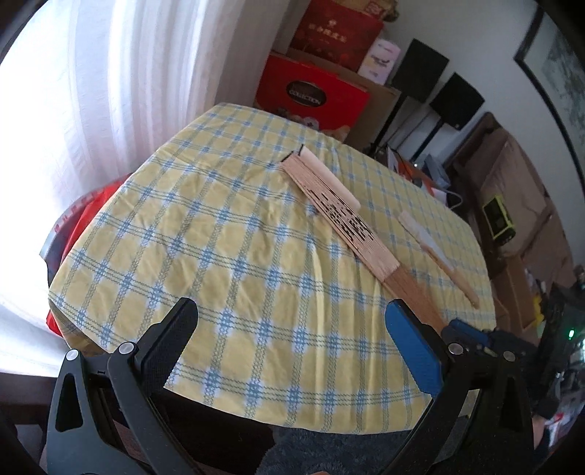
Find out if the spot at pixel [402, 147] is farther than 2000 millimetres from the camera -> no
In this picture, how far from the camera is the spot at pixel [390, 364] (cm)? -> 16.8
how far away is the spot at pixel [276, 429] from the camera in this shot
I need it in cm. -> 11.8
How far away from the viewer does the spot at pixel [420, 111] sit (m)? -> 0.828
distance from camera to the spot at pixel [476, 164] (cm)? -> 76.6
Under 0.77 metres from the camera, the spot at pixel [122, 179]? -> yes
